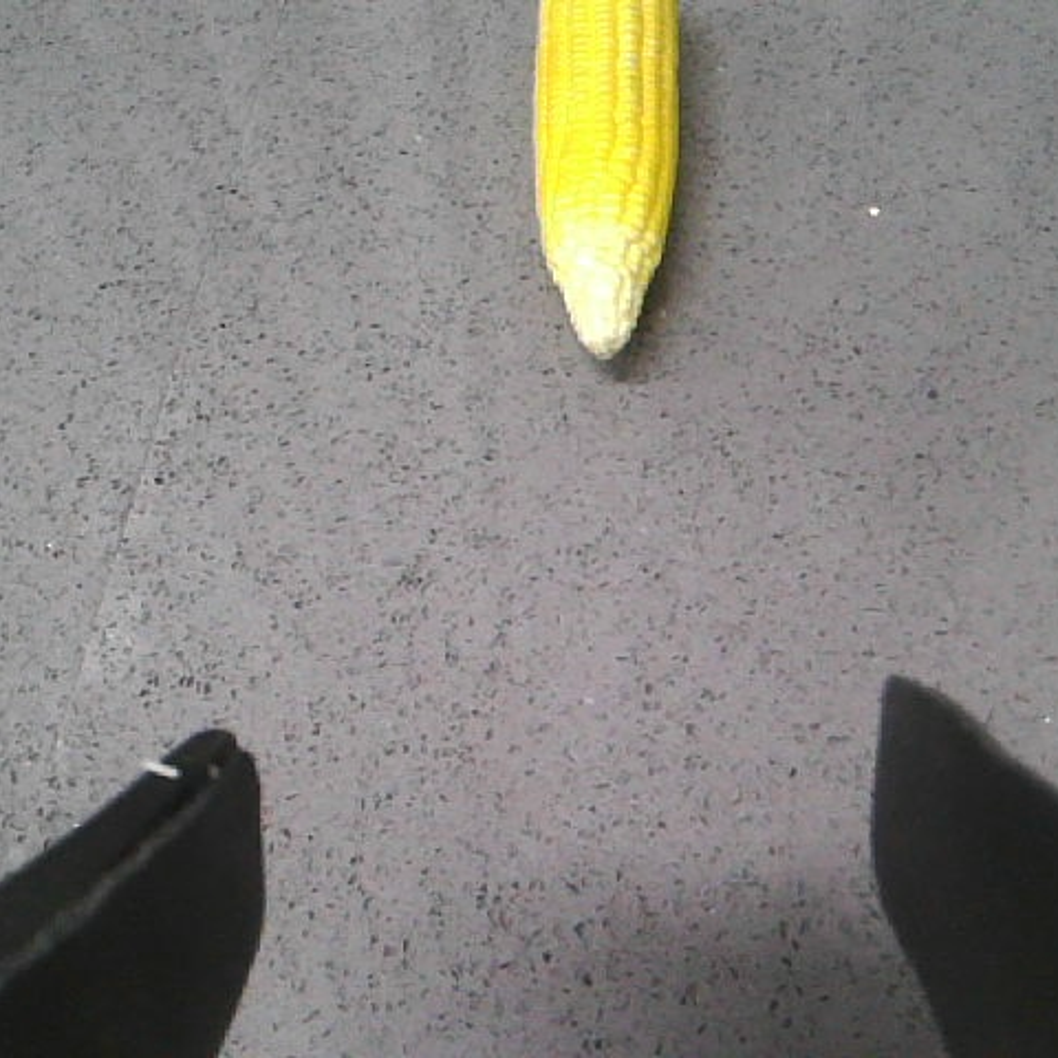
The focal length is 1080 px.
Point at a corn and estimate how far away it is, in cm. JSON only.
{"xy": [607, 54], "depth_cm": 35.5}
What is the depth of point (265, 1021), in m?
0.243
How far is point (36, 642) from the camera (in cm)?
29.2
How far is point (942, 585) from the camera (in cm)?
30.0
